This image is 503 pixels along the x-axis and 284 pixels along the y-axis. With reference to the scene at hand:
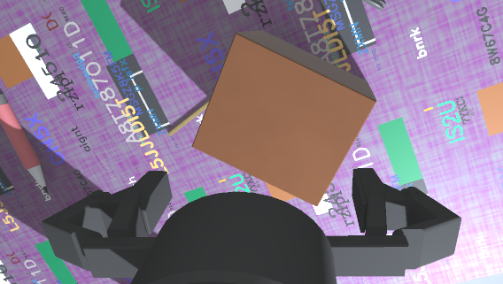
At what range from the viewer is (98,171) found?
14.67 inches

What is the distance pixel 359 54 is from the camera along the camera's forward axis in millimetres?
272

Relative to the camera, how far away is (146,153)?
352 millimetres

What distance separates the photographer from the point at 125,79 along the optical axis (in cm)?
33.1

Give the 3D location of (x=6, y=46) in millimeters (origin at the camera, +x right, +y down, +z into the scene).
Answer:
(-225, -90, 350)

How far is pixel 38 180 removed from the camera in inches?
15.01

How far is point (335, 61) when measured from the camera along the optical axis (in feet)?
0.914

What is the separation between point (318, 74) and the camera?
0.679 ft

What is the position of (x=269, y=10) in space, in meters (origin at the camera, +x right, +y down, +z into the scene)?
(0.016, -0.109, 0.279)

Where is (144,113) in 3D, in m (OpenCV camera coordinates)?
(-0.098, -0.027, 0.338)

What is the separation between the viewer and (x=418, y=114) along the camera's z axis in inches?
10.84

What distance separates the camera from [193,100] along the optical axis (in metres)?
0.322
